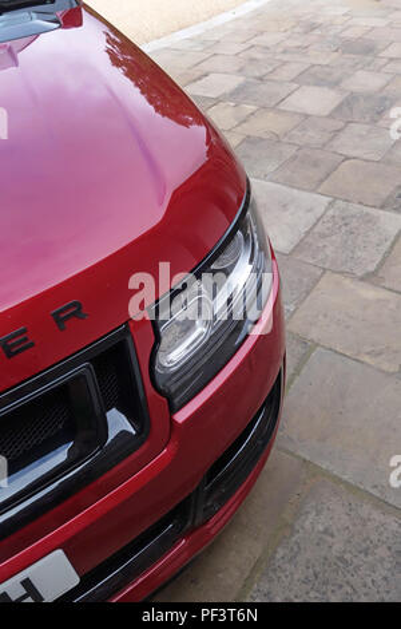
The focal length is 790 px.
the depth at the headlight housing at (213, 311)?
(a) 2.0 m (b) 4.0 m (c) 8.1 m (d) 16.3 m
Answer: a
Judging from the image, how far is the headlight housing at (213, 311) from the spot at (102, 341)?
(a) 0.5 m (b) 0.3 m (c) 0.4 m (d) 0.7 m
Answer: c
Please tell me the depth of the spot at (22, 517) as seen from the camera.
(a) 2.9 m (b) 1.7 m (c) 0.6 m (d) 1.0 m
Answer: b
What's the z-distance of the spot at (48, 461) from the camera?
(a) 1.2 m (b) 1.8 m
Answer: b
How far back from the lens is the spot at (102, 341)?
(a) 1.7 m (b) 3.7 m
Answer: a
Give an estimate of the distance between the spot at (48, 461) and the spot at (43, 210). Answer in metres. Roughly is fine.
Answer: 0.6 m
